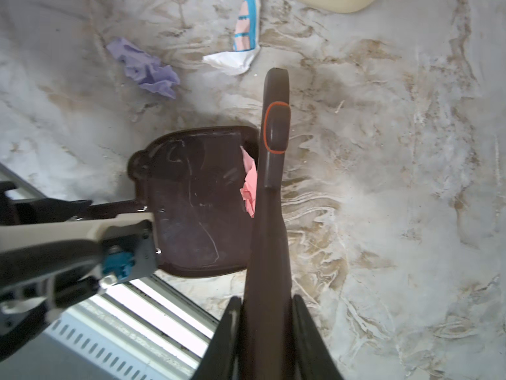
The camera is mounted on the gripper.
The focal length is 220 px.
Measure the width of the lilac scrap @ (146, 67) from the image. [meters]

0.033m

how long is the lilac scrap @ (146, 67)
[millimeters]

89mm

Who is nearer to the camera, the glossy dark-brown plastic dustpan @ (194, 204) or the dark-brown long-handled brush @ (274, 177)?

The dark-brown long-handled brush

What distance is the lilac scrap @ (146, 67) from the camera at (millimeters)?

246mm

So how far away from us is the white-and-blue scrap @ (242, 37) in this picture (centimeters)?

24.5cm

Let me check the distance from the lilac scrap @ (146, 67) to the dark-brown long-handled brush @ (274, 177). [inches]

8.0in

